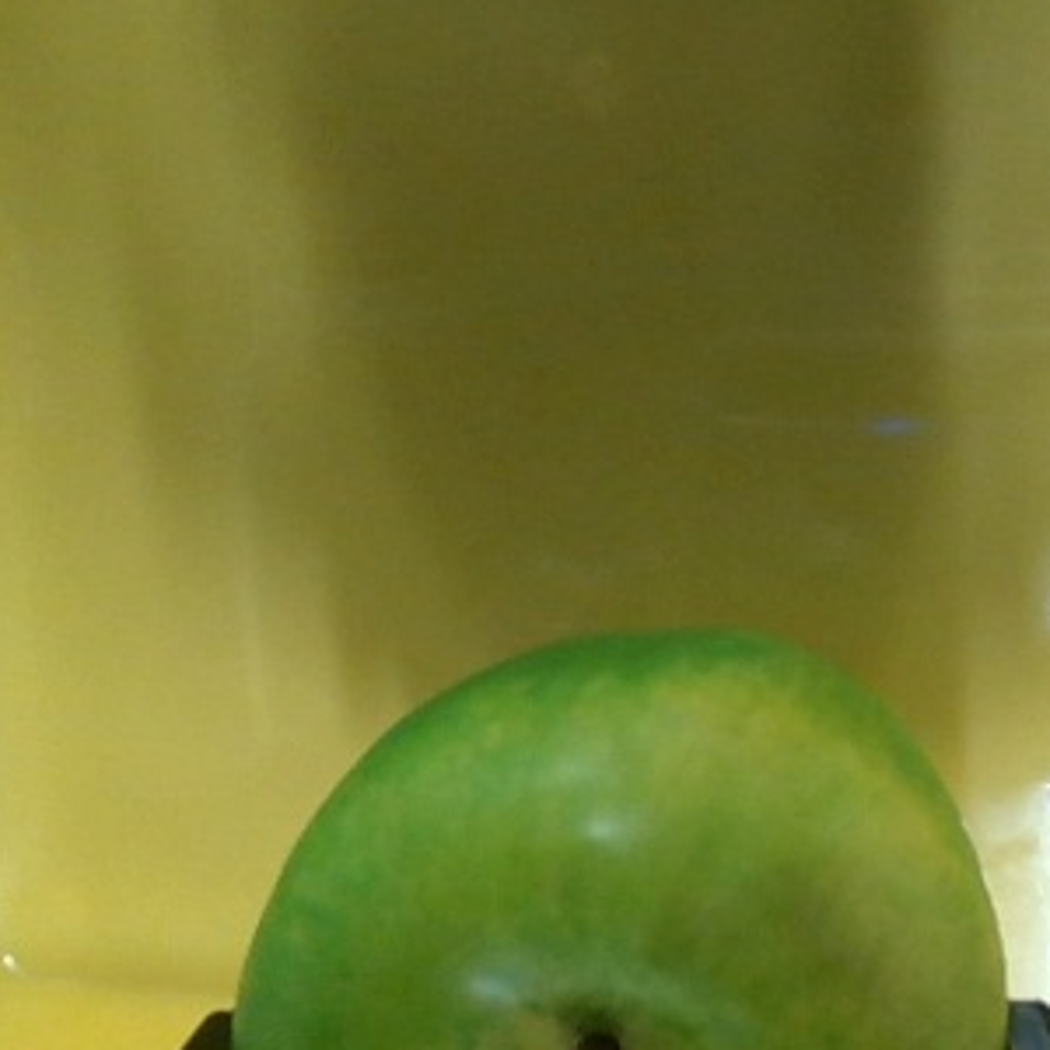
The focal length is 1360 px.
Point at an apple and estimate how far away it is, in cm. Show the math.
Position in the image: (621, 999)
Edges: (236, 1008), (1002, 1008)
Span in the image = 1002 - 236 = 766 px
True span ≈ 7.2 cm
Depth = focal length * true span / span in the image = 1360 * 7.2 / 766 = 12.8 cm
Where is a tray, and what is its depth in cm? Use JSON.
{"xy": [309, 211], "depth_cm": 19.6}
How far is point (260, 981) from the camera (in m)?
0.127
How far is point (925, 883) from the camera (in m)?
0.122
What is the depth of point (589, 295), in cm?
19.1
